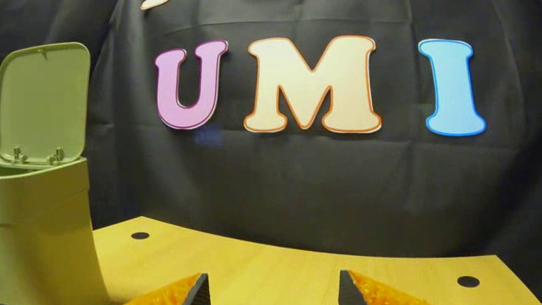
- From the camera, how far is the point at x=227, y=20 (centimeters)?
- 74.7 centimeters
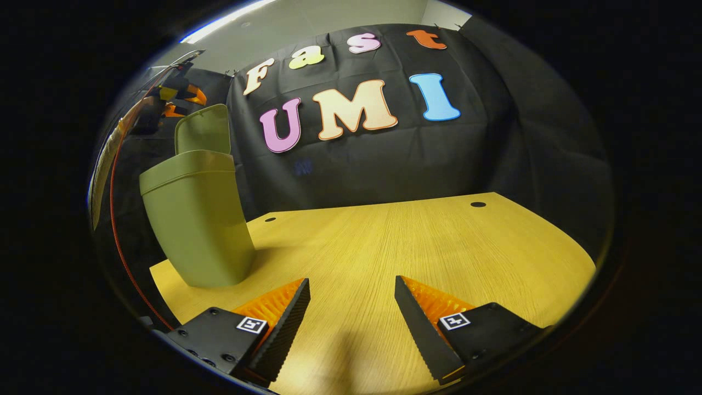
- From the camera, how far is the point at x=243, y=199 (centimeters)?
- 99.0 centimeters
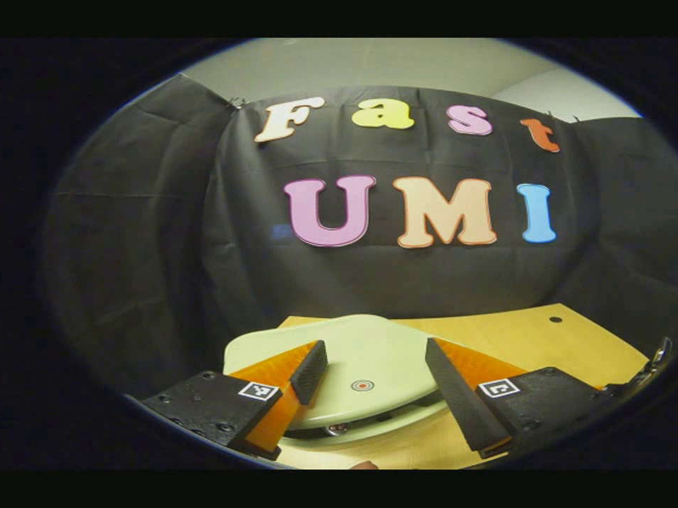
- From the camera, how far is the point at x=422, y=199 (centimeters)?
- 67.7 centimeters
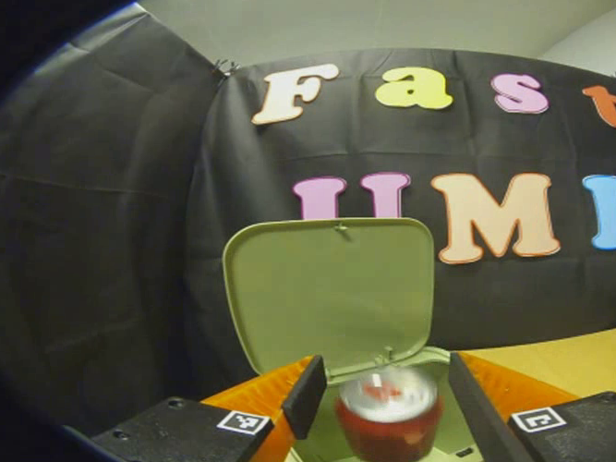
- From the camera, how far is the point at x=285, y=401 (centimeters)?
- 9.5 centimeters
